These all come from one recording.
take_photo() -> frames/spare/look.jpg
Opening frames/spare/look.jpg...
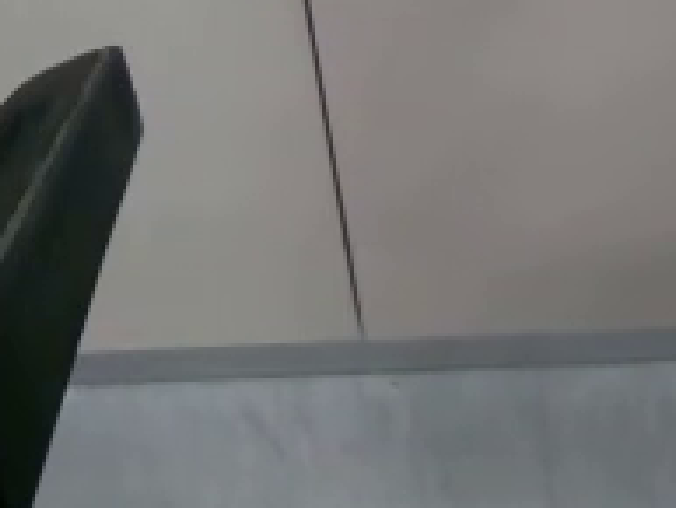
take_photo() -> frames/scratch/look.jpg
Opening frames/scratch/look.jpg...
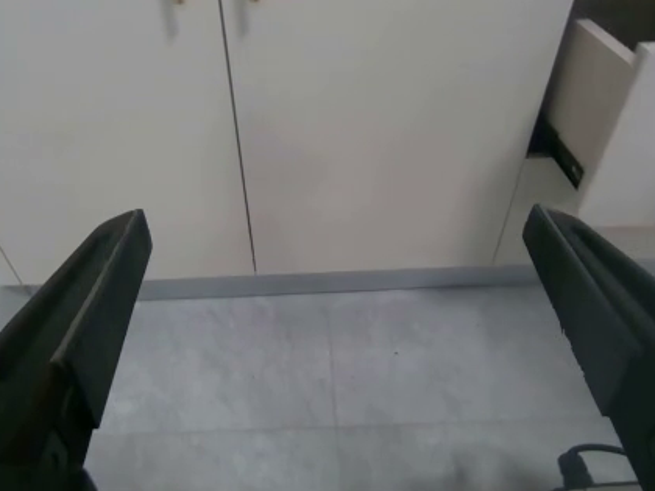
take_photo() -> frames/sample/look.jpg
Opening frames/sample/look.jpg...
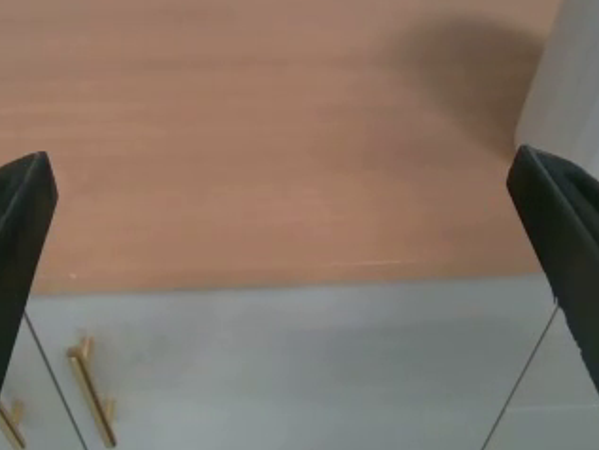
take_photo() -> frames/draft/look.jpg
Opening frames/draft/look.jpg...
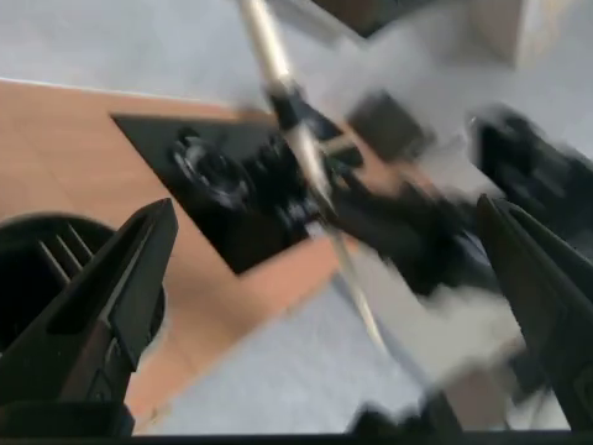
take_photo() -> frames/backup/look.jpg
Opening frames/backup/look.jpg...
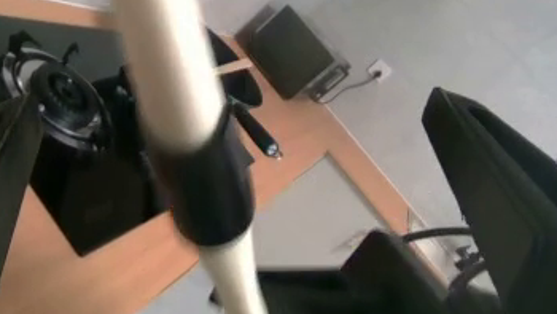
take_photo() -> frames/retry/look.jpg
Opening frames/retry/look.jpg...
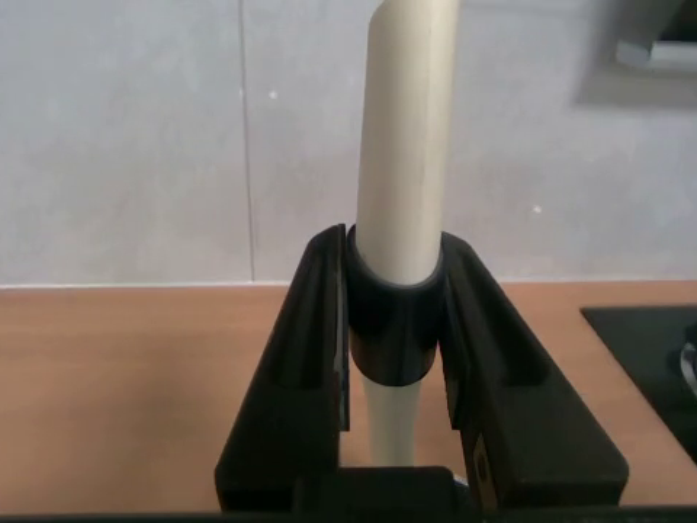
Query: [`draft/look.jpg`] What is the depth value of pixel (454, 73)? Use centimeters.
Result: 187.9 cm
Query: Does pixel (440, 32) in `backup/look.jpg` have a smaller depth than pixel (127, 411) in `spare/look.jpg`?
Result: no
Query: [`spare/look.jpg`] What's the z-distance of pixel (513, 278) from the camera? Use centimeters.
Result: 75.2 cm
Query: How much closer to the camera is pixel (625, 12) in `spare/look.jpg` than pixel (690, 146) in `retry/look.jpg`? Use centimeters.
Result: 13.2 cm
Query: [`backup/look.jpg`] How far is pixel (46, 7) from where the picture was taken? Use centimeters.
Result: 85.0 cm
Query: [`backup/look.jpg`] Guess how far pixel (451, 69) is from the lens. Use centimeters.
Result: 194.9 cm
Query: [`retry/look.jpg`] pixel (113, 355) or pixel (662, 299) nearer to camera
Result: pixel (113, 355)
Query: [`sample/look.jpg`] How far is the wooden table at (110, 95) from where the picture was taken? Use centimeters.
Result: 54.0 cm
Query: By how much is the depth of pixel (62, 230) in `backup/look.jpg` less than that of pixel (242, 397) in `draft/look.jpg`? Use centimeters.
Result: 96.3 cm
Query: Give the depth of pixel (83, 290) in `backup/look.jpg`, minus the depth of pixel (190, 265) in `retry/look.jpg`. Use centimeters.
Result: -17.1 cm
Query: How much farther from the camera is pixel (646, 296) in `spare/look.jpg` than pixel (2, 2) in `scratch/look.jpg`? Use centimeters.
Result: 20.5 cm
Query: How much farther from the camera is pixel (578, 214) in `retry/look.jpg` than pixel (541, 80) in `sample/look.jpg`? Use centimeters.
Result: 29.7 cm
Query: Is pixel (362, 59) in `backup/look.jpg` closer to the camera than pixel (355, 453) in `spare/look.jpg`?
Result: no
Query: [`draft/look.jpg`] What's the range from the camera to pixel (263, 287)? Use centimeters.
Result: 77.1 cm
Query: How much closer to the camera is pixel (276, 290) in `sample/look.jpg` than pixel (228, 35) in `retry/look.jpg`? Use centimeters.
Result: 12.7 cm
